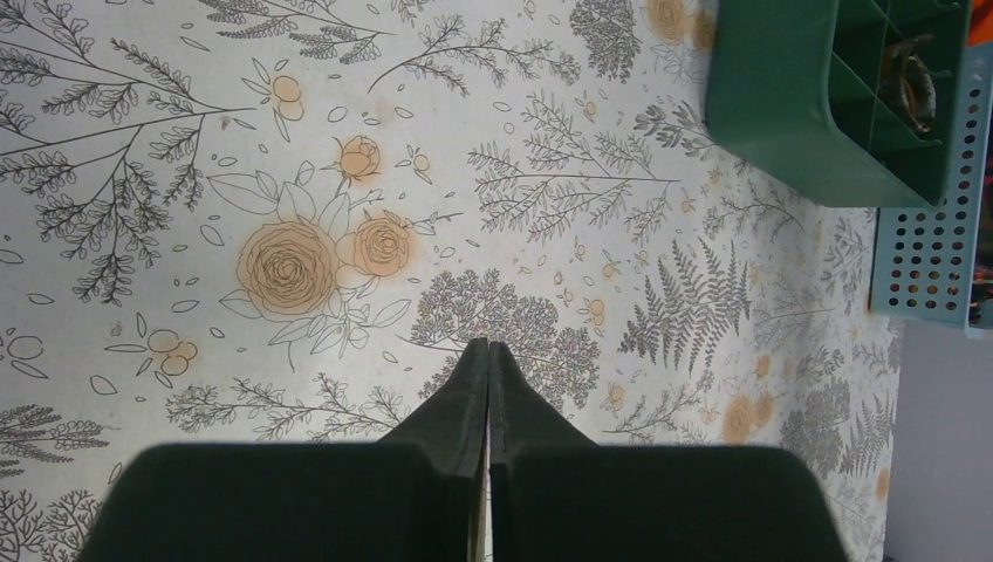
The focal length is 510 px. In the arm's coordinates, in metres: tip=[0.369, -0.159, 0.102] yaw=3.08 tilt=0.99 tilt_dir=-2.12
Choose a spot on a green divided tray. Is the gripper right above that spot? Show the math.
Green divided tray: at (798, 116)
Spot straight below the gripper: (370, 321)
Offset right in the image ≈ 0.236 m
Offset up in the image ≈ 0.116 m
Image right, in the arm's axes = (cos(yaw), sin(yaw)) = (cos(3.08), sin(3.08)) = (-0.998, 0.062)
Image up, in the arm's axes = (-sin(yaw), cos(yaw)) = (-0.062, -0.998)
Move = offset right × image right + offset up × image up = 0.236 × (-0.998, 0.062) + 0.116 × (-0.062, -0.998) = (-0.243, -0.101) m
New position = tip + move = (0.369, -0.159) + (-0.243, -0.101) = (0.126, -0.260) m
Length of the move = √((-0.243)² + (-0.101)²) = 0.263 m
Lined up (within 0.02 m)? 0.263 ≥ 0.02, so no
